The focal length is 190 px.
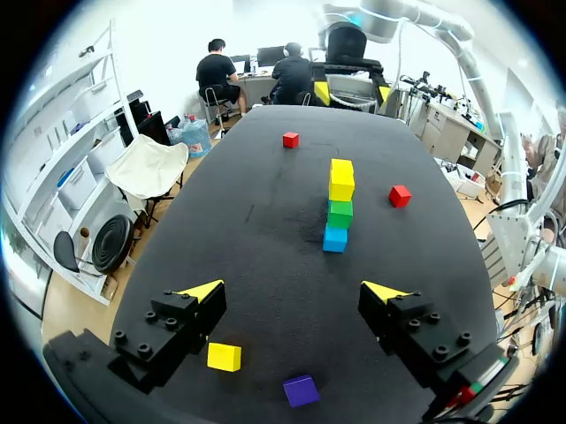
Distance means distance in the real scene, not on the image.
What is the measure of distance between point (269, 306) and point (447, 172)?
207.0 centimetres

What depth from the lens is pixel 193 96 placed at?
79.98 inches

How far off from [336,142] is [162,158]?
1.33m

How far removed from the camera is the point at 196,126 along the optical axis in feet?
5.29

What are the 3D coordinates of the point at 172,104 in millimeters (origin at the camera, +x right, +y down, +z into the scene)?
(-1528, -1426, 1695)

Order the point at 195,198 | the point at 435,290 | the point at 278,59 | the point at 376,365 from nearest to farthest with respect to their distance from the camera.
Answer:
1. the point at 376,365
2. the point at 435,290
3. the point at 195,198
4. the point at 278,59

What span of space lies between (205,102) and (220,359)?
2455 millimetres

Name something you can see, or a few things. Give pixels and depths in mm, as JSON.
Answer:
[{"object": "loose yellow cube", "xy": [223, 356], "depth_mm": 147}]

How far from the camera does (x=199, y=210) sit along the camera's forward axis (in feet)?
1.06

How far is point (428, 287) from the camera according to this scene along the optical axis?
0.21 m

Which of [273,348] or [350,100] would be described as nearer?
[273,348]

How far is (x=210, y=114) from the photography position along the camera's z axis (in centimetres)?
245.4

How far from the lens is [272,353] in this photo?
0.18 m

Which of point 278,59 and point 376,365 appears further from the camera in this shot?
point 278,59

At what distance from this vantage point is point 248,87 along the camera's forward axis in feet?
7.30

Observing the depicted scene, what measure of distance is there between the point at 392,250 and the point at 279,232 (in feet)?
0.60

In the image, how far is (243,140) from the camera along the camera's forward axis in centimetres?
49.6

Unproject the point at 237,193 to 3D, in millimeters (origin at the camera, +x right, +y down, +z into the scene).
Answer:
(-106, -45, 351)
